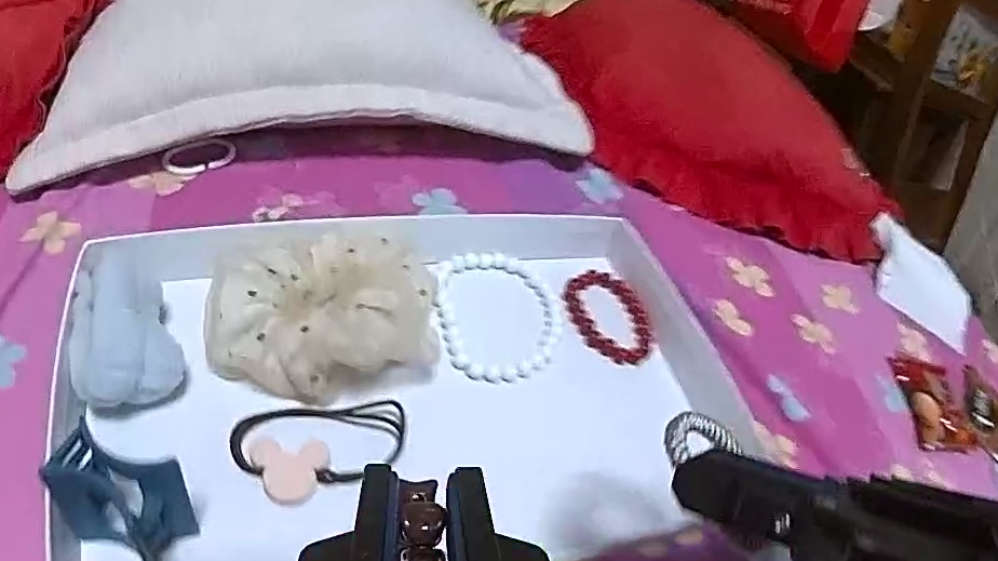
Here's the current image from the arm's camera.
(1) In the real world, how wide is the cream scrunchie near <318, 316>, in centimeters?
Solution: 11.8
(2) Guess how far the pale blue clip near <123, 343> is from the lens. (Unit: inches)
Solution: 10.8
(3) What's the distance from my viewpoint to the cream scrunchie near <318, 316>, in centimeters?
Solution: 30.9
